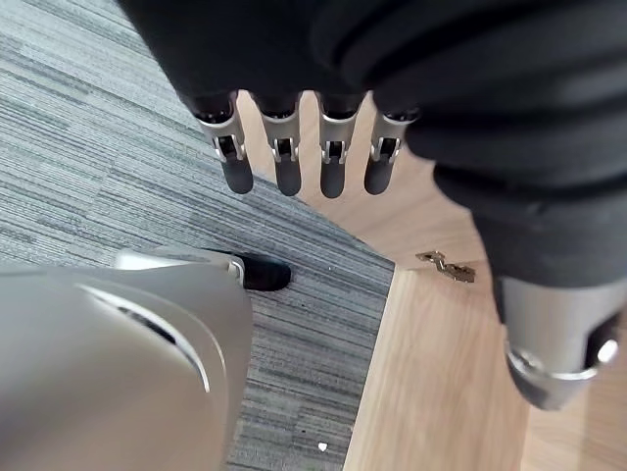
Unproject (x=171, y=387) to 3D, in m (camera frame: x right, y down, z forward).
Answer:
(-0.043, 0.042, 0.086)

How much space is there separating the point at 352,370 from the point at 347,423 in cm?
9.7

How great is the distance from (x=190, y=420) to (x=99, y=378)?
0.031m

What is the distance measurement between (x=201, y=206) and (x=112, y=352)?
51.5cm

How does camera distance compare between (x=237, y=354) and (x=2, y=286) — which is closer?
(x=2, y=286)

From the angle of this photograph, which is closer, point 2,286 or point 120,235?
point 2,286

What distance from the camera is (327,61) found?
60 mm

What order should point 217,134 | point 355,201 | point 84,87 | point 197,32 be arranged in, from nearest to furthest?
point 197,32, point 217,134, point 355,201, point 84,87

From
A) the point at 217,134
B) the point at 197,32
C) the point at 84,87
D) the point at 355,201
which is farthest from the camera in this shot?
the point at 84,87

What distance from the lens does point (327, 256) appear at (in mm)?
611

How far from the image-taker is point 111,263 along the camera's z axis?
50.0cm

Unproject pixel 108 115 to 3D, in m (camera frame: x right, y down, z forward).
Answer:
(-0.378, -0.226, 0.527)

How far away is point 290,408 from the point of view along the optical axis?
1.788 feet

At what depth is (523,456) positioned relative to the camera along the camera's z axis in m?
0.581

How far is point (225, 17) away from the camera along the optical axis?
0.056 m

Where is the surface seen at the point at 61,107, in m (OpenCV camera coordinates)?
(-0.449, -0.233, 0.510)

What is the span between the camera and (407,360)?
0.553m

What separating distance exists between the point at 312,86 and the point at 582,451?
0.741 m

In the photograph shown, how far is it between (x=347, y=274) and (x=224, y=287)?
43.9 cm

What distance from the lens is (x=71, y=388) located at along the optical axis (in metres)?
0.062

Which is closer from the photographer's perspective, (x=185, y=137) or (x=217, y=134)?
(x=217, y=134)

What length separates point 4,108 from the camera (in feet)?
1.595

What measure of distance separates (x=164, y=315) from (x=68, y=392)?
0.037 metres
